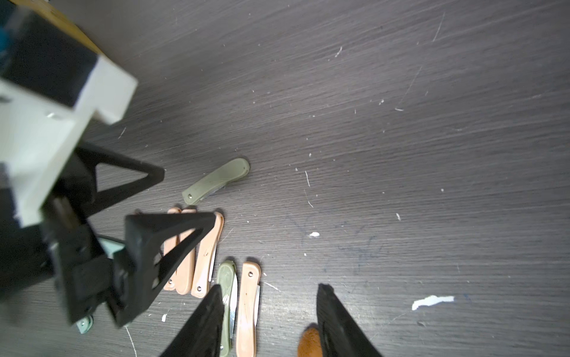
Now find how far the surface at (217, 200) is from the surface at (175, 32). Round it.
approx 26 centimeters
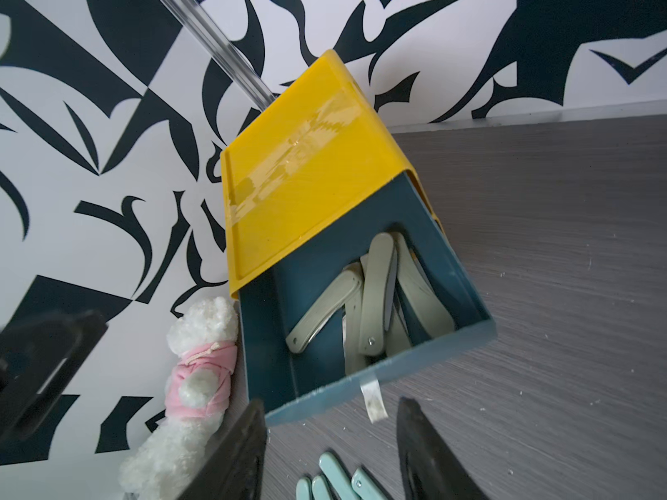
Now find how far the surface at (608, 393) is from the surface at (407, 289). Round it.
approx 22 centimeters
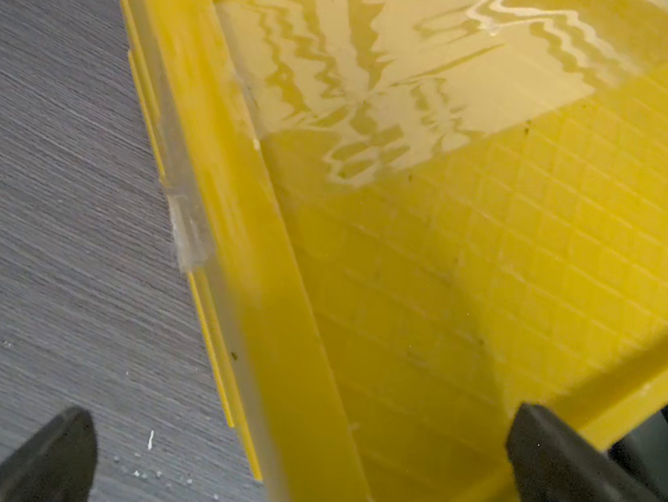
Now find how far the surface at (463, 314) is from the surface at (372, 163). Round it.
approx 4 centimeters
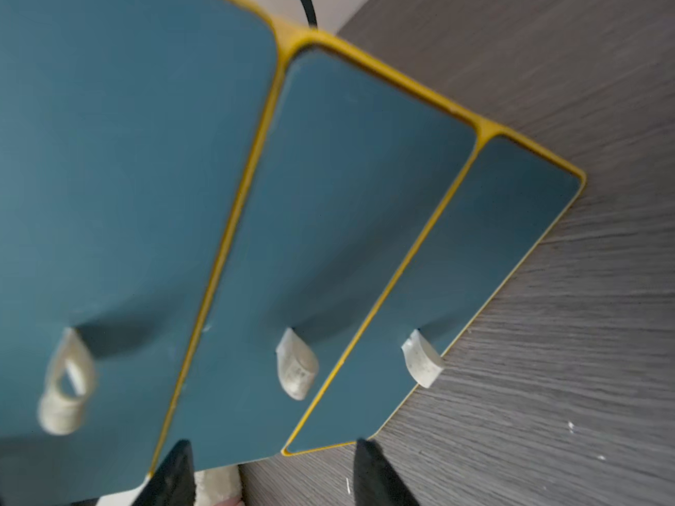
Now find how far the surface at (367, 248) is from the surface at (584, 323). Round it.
approx 10 centimeters
